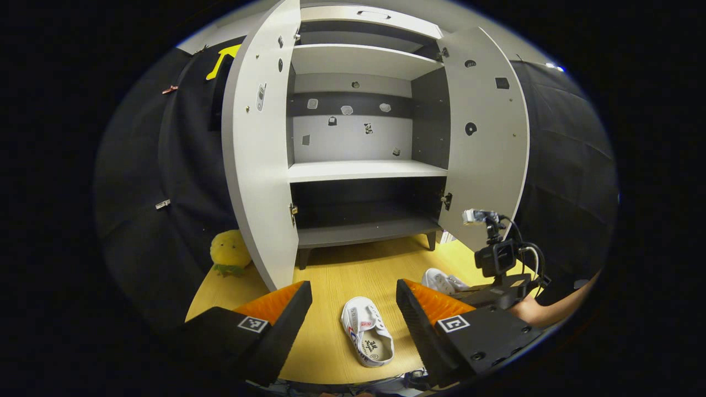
measured depth of the shoe cabinet located at (x=364, y=171) (m)	0.458
measured depth of the yellow plush toy located at (x=229, y=253) (m)	0.418
measured depth of the spot at pixel (x=444, y=307) (m)	0.084
measured depth of the spot at pixel (x=231, y=90) (m)	0.112
